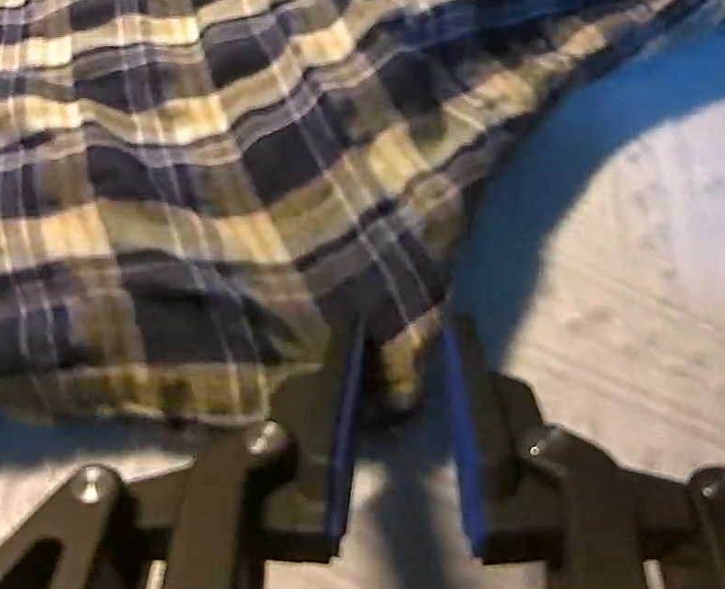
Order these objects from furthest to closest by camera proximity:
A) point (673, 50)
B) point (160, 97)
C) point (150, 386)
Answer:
point (673, 50)
point (160, 97)
point (150, 386)

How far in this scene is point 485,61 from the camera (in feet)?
0.536

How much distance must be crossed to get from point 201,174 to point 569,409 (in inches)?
4.45

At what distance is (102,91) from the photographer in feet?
0.496

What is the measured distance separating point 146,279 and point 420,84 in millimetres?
90

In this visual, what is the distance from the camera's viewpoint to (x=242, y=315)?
4.91 inches

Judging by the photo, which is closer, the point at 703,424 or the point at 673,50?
the point at 703,424

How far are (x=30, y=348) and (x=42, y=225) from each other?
3.3cm

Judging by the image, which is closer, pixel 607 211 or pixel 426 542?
pixel 426 542

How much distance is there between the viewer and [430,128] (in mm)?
148

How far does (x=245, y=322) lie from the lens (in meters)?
0.124

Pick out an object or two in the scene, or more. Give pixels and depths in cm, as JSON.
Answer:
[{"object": "pants", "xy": [221, 40], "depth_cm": 16.1}]

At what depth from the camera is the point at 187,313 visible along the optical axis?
0.407 ft

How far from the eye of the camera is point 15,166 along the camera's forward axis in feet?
0.435

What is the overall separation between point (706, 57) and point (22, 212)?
0.280 meters

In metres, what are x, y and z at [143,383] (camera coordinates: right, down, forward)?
(-0.048, 0.021, 0.119)

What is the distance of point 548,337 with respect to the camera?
14.7 centimetres

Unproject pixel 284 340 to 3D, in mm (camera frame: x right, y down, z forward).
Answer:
(-17, 10, 125)
